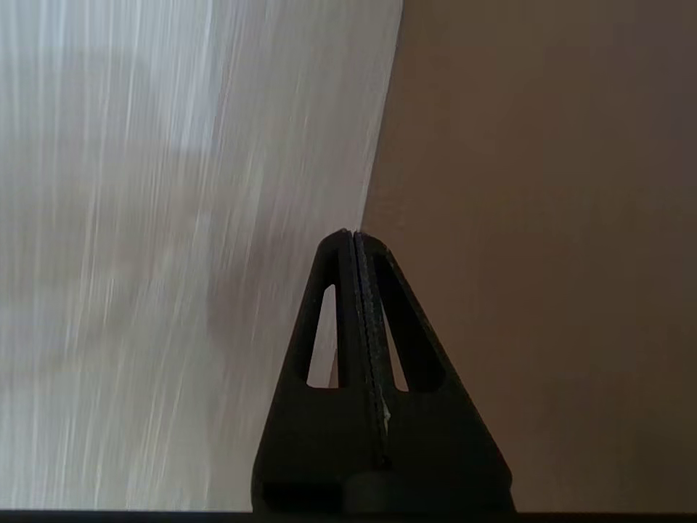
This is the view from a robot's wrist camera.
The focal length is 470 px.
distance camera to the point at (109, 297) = 13.6 cm
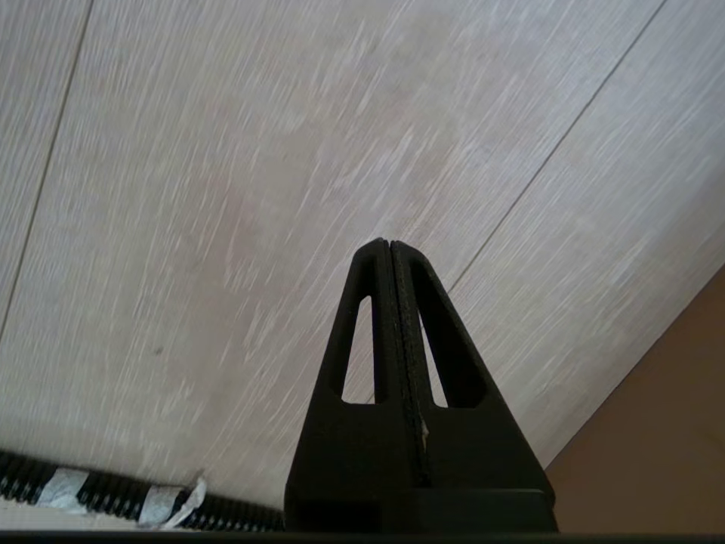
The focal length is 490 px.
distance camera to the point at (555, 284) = 28.2 cm
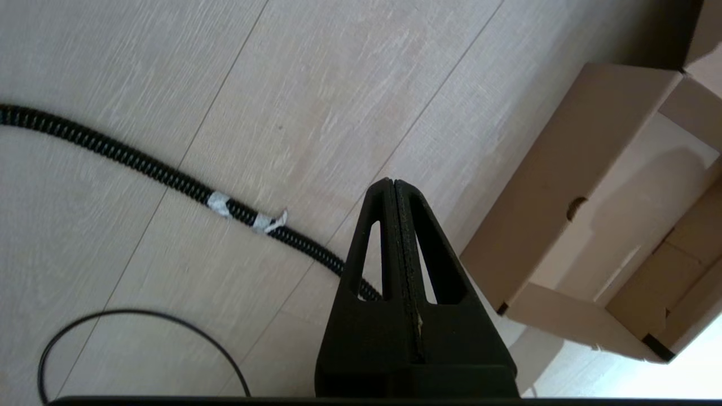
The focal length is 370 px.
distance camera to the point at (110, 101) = 37.6 cm
